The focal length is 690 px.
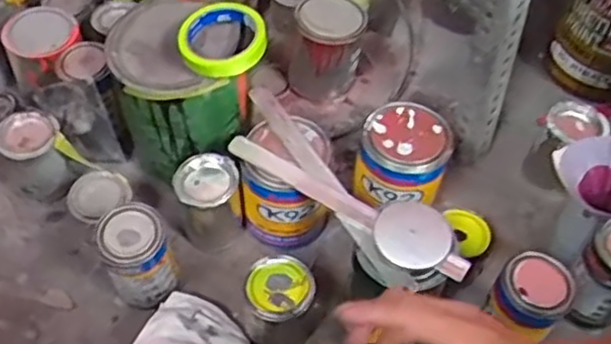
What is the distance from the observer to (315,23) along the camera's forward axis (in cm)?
86.2

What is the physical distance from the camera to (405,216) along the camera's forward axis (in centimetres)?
68.3

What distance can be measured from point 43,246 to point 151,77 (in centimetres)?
26.1

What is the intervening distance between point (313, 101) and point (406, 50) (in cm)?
15.5

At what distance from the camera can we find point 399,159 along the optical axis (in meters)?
0.753

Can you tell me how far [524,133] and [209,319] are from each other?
18.67 inches

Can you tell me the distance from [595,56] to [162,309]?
61.4 cm

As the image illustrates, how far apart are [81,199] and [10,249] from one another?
0.115 meters

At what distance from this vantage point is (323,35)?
2.822 feet

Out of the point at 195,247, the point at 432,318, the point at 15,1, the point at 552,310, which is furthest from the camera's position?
the point at 15,1

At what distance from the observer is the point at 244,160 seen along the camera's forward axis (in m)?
0.747

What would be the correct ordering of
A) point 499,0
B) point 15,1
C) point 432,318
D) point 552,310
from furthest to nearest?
point 15,1 > point 499,0 > point 552,310 > point 432,318

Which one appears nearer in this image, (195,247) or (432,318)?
(432,318)

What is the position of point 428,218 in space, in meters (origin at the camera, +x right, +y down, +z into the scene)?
(0.121, 0.046, 0.686)

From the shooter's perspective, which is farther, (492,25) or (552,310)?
(492,25)

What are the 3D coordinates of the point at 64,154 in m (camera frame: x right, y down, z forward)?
(-0.288, -0.021, 0.808)

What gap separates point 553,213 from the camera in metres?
0.870

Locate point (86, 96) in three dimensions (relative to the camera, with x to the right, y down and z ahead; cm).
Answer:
(-26.4, -9.1, 81.5)

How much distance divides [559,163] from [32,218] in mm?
616

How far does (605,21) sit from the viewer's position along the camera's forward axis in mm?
832

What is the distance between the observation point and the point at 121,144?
2.910 ft

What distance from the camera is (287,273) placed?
2.344ft

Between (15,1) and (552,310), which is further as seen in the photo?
(15,1)
